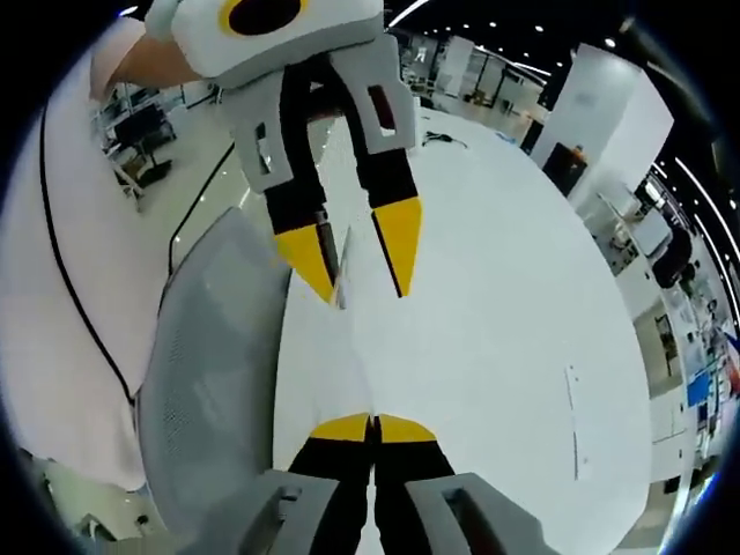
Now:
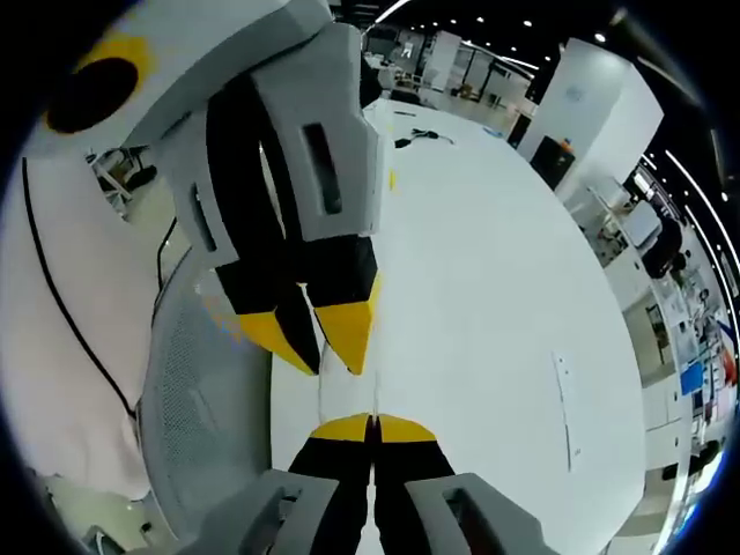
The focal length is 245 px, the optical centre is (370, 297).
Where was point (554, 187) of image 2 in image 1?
[567, 194]
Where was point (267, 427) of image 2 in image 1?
[271, 426]
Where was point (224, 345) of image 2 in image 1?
[231, 340]
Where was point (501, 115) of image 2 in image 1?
[514, 121]
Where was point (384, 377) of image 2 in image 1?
[393, 379]
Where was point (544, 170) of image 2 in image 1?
[556, 177]
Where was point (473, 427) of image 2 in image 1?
[482, 433]
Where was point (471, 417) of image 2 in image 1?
[480, 424]
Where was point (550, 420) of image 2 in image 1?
[559, 428]
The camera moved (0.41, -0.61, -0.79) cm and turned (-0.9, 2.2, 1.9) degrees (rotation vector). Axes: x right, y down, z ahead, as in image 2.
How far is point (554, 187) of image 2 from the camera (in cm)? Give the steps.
Match in image 1: (567, 194)
Lens distortion: too large to triangulate
Depth by eye ≈ 186.0 cm
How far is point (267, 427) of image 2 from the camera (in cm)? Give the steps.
Match in image 1: (271, 426)
Lens distortion: too large to triangulate
Depth by eye ≈ 30.9 cm
